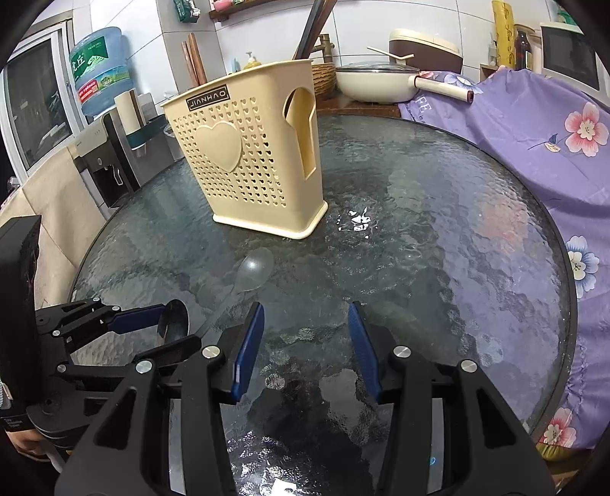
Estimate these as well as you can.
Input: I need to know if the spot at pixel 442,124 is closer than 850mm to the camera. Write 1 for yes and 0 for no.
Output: 1
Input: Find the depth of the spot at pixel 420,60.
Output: about 56.4cm
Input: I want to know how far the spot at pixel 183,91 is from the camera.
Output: about 71.1cm
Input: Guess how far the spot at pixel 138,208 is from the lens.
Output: about 37.1cm
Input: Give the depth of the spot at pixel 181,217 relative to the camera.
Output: about 30.4cm
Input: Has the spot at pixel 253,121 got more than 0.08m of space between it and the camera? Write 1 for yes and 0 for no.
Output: 1
